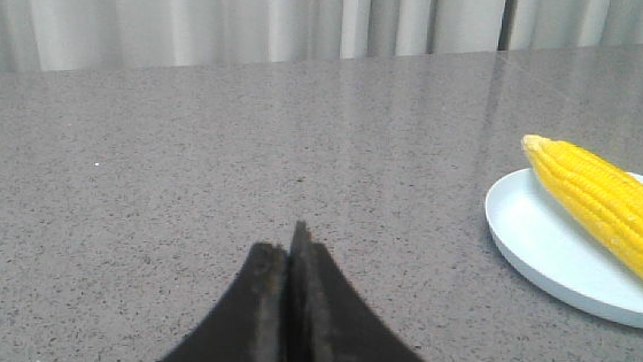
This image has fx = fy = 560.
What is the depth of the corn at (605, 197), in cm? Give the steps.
True size ≈ 5.1 cm
Endpoints: (581, 225), (628, 172)
Apparent size = sqrt((628 - 581)^2 + (225 - 172)^2) = 71 px
Depth = focal length * true size / apparent size = 560 * 5.1 / 71 = 40.2 cm
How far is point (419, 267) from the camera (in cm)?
39.3
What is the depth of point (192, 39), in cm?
77.2
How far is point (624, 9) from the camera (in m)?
0.867
